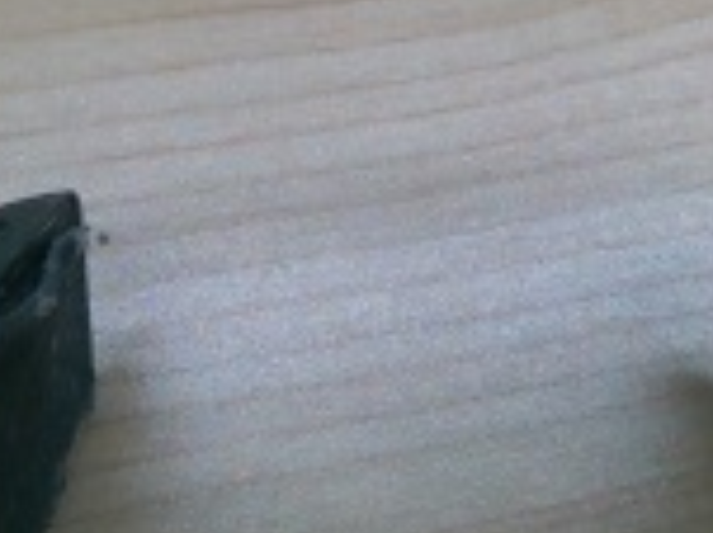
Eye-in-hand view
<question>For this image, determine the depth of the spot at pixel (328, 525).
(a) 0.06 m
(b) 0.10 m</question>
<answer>(b) 0.10 m</answer>
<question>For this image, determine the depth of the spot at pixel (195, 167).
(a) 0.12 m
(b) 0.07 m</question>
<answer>(a) 0.12 m</answer>
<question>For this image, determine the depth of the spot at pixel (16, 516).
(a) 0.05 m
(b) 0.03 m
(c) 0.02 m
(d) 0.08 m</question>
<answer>(d) 0.08 m</answer>
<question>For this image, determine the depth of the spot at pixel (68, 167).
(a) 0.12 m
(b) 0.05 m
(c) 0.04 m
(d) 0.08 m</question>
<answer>(a) 0.12 m</answer>
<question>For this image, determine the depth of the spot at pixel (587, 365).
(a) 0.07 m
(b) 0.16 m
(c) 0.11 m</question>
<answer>(c) 0.11 m</answer>
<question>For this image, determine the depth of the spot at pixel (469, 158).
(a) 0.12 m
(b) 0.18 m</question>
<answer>(a) 0.12 m</answer>
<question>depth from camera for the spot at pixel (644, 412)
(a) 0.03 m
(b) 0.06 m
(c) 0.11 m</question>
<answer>(c) 0.11 m</answer>
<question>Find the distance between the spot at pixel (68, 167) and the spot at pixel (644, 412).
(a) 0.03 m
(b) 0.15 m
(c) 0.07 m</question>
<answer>(c) 0.07 m</answer>
